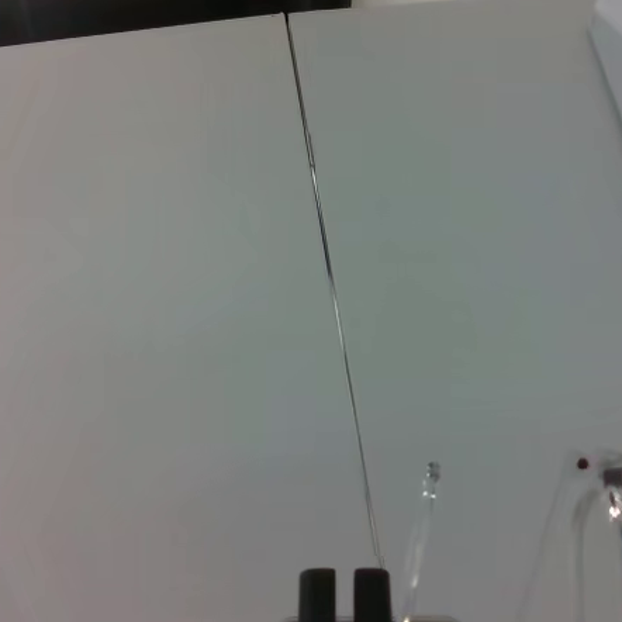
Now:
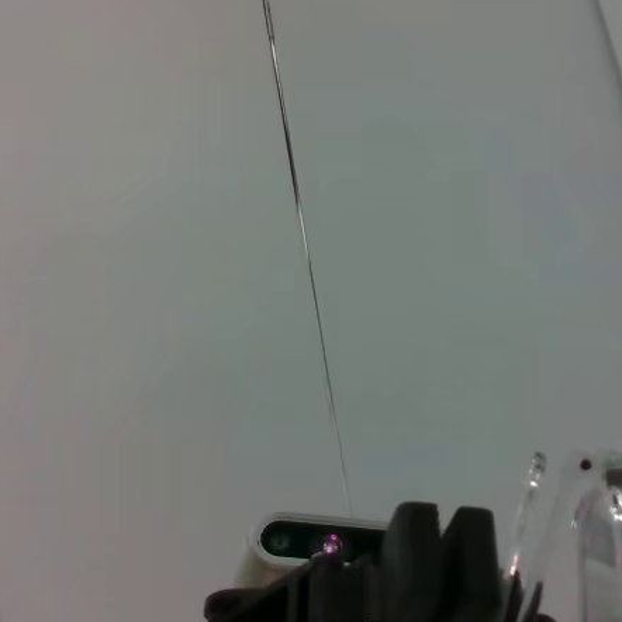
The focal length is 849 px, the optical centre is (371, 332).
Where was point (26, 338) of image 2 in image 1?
[75, 447]
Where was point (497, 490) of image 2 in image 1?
[541, 602]
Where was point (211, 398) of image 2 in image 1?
[253, 507]
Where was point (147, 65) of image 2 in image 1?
[196, 186]
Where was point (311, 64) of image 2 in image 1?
[351, 182]
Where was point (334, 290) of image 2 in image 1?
[373, 397]
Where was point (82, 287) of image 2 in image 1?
[130, 397]
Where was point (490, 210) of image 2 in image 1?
[525, 318]
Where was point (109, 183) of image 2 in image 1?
[158, 297]
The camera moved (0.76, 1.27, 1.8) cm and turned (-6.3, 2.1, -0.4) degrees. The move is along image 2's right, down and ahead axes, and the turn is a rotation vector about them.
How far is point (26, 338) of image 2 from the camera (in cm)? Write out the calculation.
In image 1: (75, 447)
Lens distortion: small
Without the rotation = (75, 447) rotated by (6.3, -2.1, 0.4) degrees = (42, 352)
Disparity in x = 42 − 26 = 16 px
Pixels from centre = 42 − 371 = -329 px
Depth = (focal length × move right − pixels from centre × move ahead) ÷ disparity = (849 × 0.76 − (-329) × 1.8) ÷ 16 = (645.24 − (-592.2)) ÷ 16 = 1237.44 ÷ 16 = 77.3 cm
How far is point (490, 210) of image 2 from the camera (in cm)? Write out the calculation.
In image 1: (525, 318)
Lens distortion: small
Without the rotation = (525, 318) rotated by (6.3, -2.1, 0.4) degrees = (495, 225)
Disparity in y = 225 − 210 = 15 px
Pixels from centre = 225 − 332 = -107 px
Depth = (focal length × move down − pixels from centre × move ahead) ÷ disparity = (849 × 1.27 − (-107) × 1.8) ÷ 15 = (1078.23 − (-192.6)) ÷ 15 = 1270.83 ÷ 15 = 84.7 cm
